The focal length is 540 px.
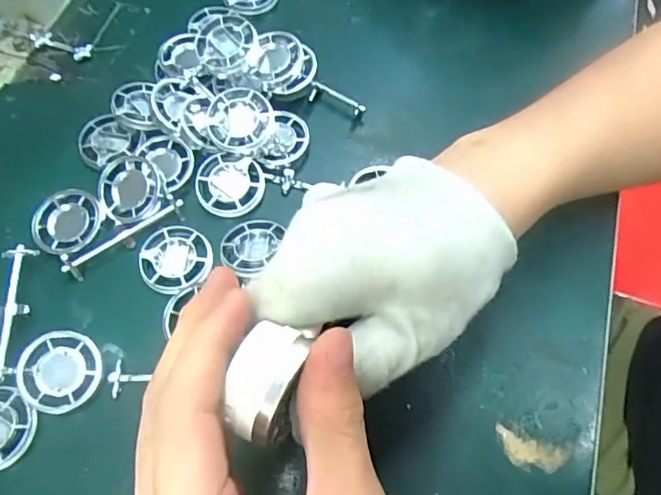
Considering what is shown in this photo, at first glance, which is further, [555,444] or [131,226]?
[131,226]

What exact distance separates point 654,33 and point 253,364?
0.29 metres

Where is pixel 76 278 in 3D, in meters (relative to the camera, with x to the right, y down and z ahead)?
(-0.138, 0.017, 0.295)

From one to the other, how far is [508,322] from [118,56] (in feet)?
1.00

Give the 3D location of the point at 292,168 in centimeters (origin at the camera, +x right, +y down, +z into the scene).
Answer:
(-2.3, -4.7, 32.5)

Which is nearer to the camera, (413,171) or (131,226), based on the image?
(413,171)

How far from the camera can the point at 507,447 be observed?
0.26m

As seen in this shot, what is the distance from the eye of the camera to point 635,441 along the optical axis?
39.0 centimetres

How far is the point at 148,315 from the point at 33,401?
0.07 meters

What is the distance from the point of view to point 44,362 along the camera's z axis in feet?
0.88

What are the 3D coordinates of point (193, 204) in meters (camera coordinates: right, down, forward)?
(-0.080, -0.025, 0.318)

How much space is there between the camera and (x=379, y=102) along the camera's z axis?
0.35 metres

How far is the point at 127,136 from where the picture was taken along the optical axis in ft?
1.09

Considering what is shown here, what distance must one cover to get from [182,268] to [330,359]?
0.15 meters

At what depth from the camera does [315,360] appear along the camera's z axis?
0.17 metres

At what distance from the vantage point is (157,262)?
0.963 ft

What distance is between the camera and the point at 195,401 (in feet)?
0.51

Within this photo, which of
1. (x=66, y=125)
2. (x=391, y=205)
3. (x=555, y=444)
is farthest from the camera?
(x=66, y=125)

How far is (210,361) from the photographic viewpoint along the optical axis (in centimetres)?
16.2

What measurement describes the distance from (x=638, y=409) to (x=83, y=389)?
1.241 feet

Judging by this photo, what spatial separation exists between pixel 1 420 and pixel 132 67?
231 millimetres

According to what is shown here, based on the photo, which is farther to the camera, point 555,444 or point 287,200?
point 287,200

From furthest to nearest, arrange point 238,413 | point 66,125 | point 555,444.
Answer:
point 66,125
point 555,444
point 238,413
